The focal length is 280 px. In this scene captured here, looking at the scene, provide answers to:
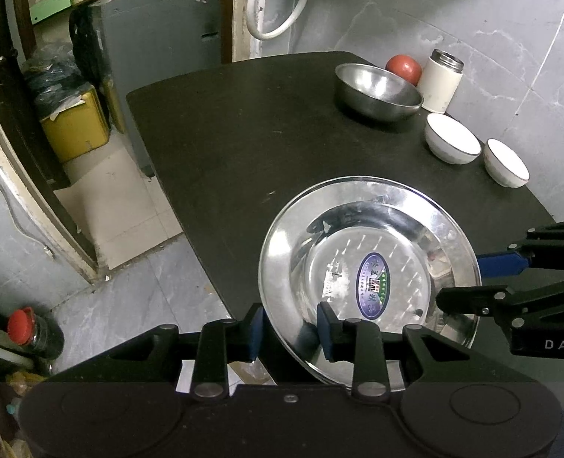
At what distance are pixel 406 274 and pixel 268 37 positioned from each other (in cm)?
62.9

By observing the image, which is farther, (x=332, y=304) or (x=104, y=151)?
(x=104, y=151)

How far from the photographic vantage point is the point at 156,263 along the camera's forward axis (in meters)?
1.014

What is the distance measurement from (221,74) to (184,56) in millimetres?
697

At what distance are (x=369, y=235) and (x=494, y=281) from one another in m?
0.150

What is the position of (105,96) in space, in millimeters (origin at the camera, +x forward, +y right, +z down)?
(1178, -973, -736)

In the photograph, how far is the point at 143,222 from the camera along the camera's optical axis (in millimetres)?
1098

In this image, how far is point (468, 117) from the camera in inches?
15.18

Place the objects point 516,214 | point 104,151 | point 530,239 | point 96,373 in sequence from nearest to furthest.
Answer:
point 96,373 → point 530,239 → point 516,214 → point 104,151

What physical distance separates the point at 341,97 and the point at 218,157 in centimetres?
18.5

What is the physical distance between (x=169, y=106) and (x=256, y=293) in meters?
0.288

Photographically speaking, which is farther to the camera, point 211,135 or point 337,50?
point 337,50

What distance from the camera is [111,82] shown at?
31.50 inches

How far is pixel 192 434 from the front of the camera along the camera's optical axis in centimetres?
4.2

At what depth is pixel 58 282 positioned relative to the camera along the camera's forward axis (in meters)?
0.776

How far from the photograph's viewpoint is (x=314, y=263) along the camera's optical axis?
186 mm

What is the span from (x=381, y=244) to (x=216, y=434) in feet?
0.589

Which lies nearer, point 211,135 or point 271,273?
point 271,273

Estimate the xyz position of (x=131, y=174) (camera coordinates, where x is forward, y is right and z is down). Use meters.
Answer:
(1.244, -0.761, -0.280)

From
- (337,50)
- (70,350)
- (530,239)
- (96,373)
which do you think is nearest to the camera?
(96,373)

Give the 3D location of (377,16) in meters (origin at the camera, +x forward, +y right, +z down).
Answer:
(0.427, 0.190, -0.446)

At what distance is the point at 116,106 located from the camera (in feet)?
3.113

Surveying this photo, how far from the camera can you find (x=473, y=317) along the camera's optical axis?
0.484ft
